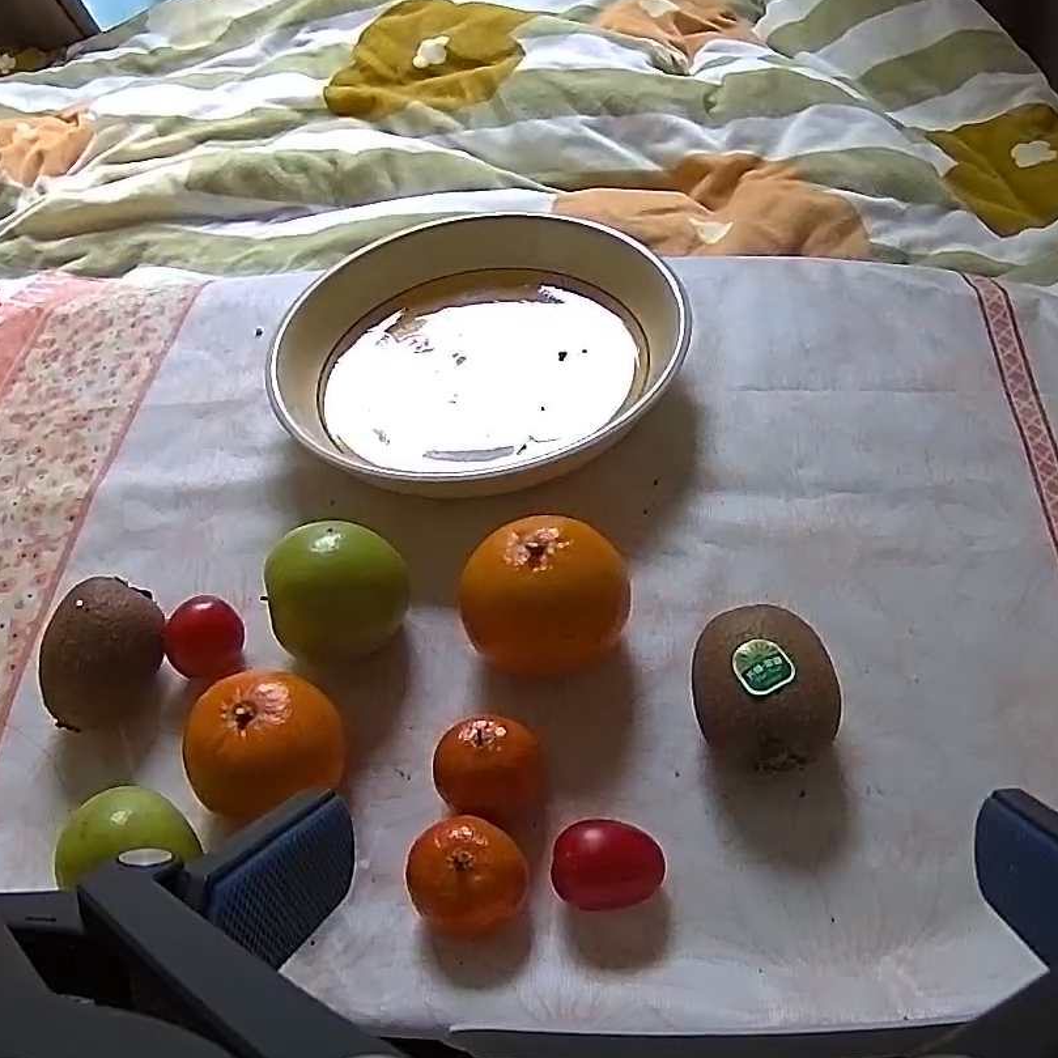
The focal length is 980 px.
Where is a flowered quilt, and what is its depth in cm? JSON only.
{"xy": [434, 92], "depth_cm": 99.2}
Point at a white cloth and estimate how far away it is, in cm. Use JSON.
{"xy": [879, 497], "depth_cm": 42.3}
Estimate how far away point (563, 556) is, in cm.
34.2
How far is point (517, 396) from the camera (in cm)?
45.4
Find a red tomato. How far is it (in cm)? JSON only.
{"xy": [607, 863], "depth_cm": 30.0}
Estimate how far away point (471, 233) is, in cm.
50.5
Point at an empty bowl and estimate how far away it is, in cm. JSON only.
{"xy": [670, 321], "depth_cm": 45.7}
